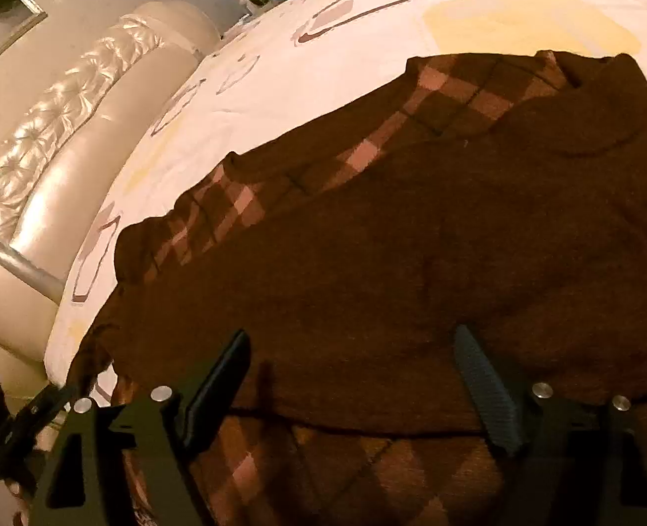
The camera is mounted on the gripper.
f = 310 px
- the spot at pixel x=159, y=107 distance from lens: 102 cm.
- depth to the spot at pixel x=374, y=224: 14 cm.
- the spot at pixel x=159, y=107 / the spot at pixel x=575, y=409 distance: 140 cm.
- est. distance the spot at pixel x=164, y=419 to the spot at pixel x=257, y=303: 10 cm.
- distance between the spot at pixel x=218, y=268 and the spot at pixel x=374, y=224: 11 cm.
